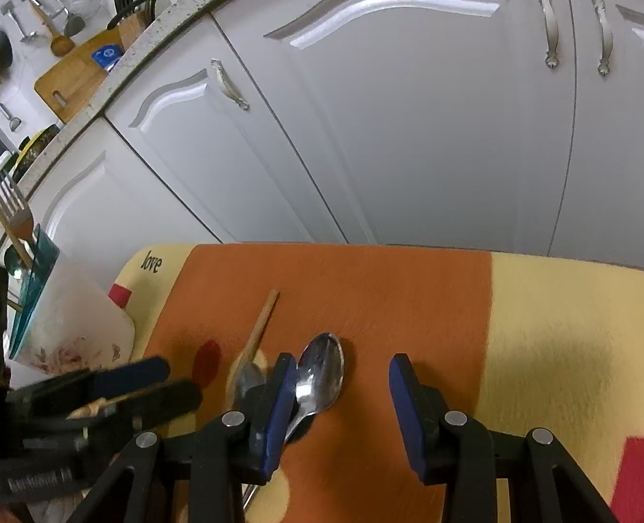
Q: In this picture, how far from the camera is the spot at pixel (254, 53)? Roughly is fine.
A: 0.35 metres
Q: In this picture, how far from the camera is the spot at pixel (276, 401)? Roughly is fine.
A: 0.09 metres
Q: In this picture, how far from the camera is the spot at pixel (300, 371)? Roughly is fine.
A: 0.14 metres
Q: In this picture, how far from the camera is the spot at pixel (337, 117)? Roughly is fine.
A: 0.41 metres
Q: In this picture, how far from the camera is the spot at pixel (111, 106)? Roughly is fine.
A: 0.50 metres
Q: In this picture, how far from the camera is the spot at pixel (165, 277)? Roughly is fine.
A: 0.28 metres
